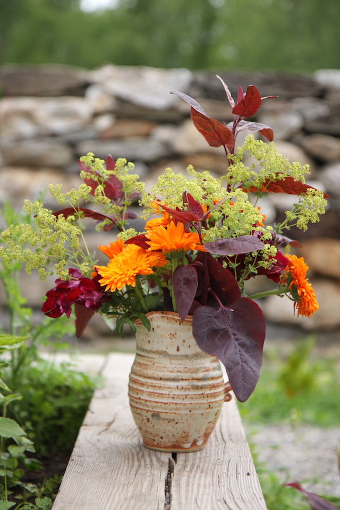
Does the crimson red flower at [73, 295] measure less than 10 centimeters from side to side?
Yes

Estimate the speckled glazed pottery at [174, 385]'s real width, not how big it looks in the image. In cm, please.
It measures about 11.4 centimeters.

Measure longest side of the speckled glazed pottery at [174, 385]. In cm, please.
Around 17.1 centimeters, longest side.

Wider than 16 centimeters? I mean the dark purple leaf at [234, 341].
No

